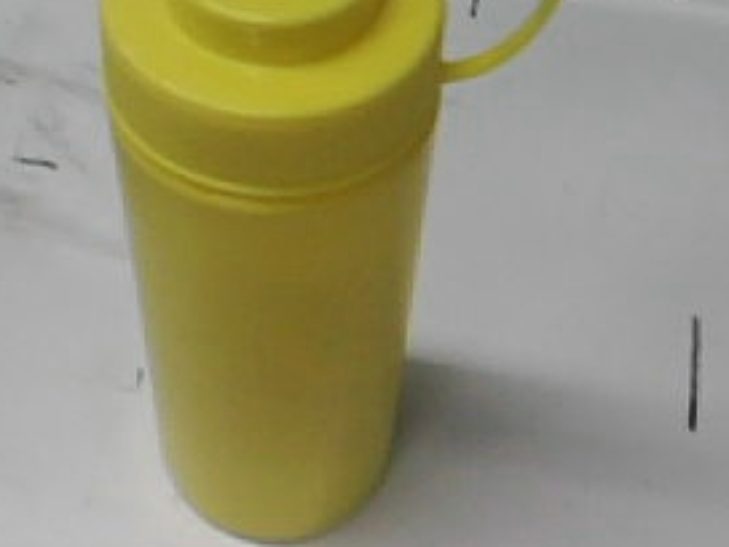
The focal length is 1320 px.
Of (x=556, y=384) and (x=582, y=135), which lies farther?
(x=582, y=135)

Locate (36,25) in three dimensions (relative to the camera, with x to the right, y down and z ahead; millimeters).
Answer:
(-112, -84, 446)

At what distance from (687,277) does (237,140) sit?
0.220 meters

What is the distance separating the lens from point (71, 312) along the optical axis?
0.380 meters

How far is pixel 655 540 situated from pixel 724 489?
0.085 feet

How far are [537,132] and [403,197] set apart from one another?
197mm

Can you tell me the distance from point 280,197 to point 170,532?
0.477 feet

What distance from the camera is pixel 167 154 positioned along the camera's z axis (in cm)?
22.4

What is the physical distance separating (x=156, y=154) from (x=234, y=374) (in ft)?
0.206

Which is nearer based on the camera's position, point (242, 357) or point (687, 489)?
point (242, 357)

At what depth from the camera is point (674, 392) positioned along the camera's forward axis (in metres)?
0.376

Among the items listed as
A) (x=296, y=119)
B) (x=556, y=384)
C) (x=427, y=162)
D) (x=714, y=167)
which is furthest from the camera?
(x=714, y=167)

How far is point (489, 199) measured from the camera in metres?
0.414

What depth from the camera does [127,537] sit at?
0.339 metres

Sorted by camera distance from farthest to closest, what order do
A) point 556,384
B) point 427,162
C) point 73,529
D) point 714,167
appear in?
point 714,167, point 556,384, point 73,529, point 427,162

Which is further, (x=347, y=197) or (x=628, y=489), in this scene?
(x=628, y=489)

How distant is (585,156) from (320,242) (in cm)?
20.7

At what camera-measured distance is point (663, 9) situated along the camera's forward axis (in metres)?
0.467

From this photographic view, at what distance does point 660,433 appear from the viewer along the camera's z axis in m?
0.368

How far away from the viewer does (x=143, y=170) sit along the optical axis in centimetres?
23.2

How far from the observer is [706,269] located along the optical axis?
1.321ft

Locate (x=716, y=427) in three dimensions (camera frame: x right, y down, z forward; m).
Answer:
(0.097, 0.043, 0.370)

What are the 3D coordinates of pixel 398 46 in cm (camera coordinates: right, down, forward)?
(0.5, -3.8, 22.0)
